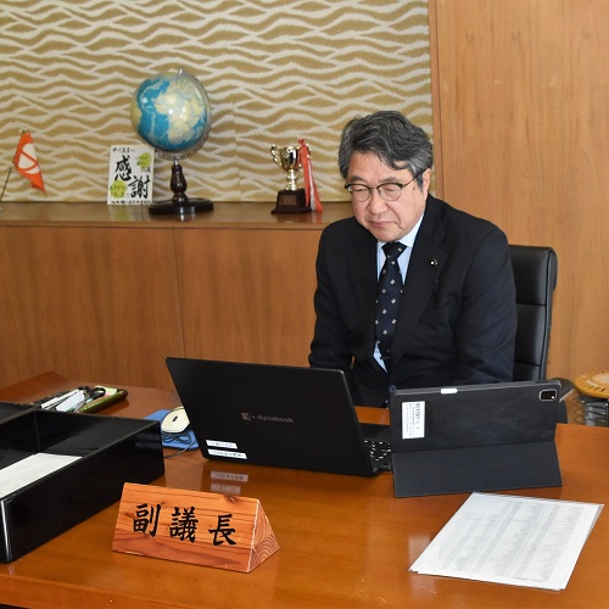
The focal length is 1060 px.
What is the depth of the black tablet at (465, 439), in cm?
178.0
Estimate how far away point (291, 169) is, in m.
3.470
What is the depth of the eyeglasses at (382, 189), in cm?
229.7
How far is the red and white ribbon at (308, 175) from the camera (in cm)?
350.7
